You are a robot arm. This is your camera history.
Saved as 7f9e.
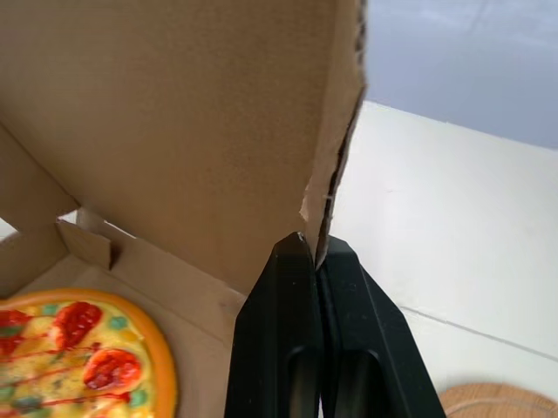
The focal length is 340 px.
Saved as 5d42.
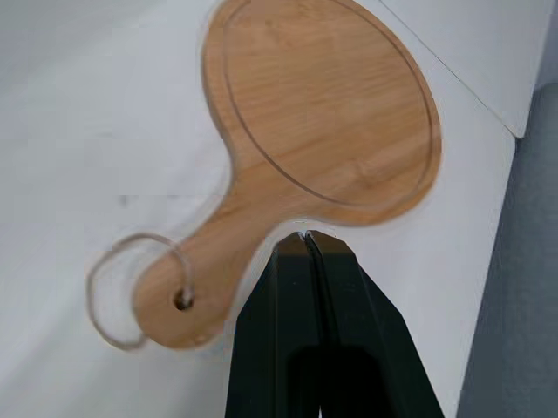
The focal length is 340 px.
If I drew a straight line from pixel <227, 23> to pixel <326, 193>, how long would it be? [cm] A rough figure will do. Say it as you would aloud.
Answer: twelve centimetres
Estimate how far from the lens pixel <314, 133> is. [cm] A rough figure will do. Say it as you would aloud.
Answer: twenty centimetres
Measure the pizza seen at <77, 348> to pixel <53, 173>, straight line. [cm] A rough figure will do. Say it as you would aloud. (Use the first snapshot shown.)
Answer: twelve centimetres
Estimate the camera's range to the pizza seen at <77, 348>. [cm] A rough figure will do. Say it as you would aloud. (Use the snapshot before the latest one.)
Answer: twenty-three centimetres
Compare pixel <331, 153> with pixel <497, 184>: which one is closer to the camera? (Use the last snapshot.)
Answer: pixel <331, 153>
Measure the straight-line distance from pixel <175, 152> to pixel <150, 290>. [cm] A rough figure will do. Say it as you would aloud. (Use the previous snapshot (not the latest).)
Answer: seventeen centimetres
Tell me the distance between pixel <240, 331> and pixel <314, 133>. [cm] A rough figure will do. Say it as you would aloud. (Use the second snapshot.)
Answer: sixteen centimetres
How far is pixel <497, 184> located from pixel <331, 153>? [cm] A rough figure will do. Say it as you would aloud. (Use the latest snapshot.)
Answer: sixteen centimetres
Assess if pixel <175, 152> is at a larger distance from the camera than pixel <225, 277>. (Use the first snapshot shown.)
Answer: no
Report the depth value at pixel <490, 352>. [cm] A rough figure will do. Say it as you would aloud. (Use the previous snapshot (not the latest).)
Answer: twenty-seven centimetres
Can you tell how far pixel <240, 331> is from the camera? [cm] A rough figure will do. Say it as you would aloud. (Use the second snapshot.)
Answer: six centimetres
